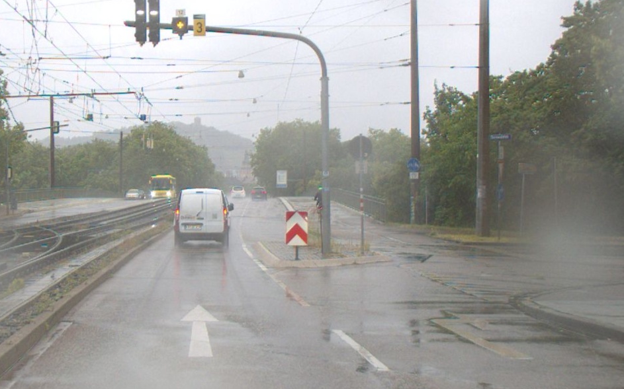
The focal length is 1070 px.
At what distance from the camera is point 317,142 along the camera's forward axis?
24.9m

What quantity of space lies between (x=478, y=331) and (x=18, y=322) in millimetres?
5335

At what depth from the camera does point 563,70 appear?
1883 inches

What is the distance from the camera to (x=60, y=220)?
5994cm

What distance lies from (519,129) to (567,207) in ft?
14.0

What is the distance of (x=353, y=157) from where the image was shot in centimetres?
2491

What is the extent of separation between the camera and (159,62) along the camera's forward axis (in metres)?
26.3

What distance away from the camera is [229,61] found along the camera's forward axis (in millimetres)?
24621

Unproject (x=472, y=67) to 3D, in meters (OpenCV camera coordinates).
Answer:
(5.94, -4.53, 40.51)

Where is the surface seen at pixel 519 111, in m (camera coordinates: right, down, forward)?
(8.94, -3.44, 47.53)

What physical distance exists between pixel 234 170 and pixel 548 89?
27.6m

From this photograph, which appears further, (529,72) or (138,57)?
(529,72)

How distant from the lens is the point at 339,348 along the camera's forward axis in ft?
80.9

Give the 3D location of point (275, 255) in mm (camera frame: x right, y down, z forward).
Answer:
(-852, 1348, 24881)

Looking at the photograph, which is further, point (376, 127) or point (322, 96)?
point (322, 96)

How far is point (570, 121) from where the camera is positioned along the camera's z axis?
161 feet

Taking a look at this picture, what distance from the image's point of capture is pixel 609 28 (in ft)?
152

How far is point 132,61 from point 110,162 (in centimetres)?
246

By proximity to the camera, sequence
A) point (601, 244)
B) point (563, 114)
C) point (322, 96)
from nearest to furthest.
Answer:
point (322, 96) → point (601, 244) → point (563, 114)

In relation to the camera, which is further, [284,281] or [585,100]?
[585,100]

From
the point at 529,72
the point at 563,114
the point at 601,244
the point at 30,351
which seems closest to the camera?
the point at 30,351

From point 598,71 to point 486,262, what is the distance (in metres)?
16.5

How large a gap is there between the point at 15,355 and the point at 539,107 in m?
42.5
